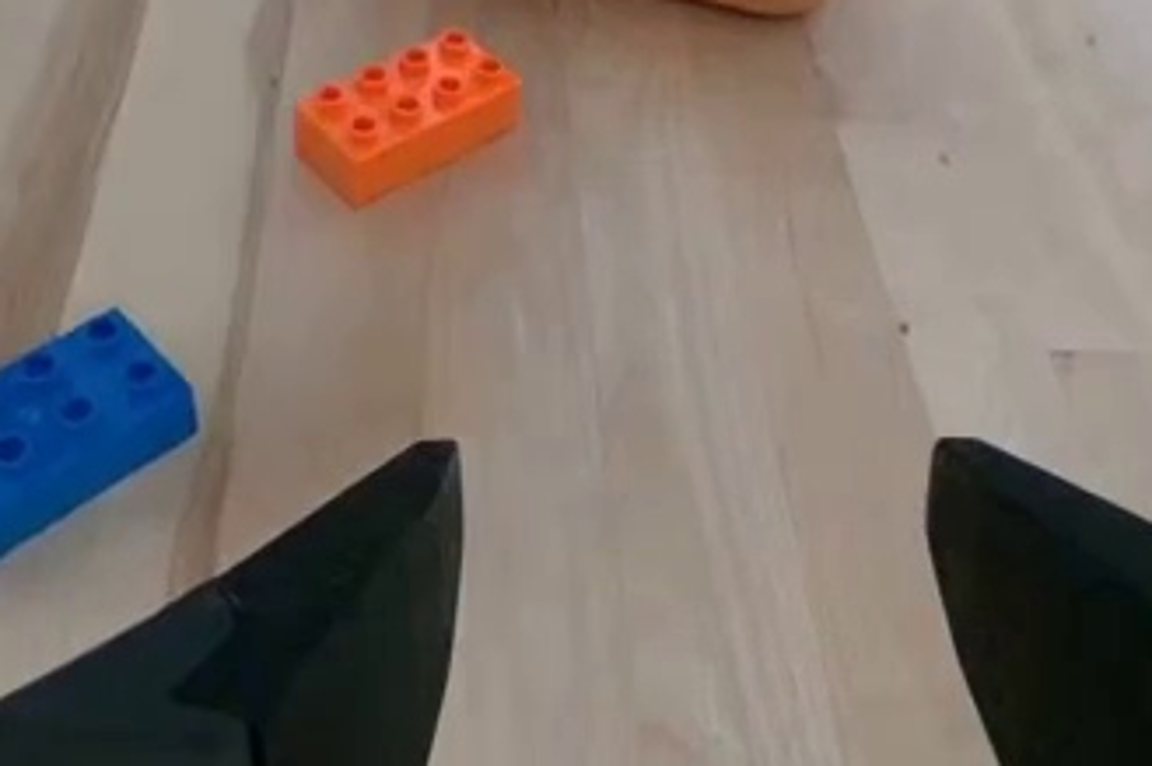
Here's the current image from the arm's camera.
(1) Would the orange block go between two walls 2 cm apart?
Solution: no
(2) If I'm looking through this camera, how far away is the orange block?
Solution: 33.1 cm
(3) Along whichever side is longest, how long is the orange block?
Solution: 6.4 cm
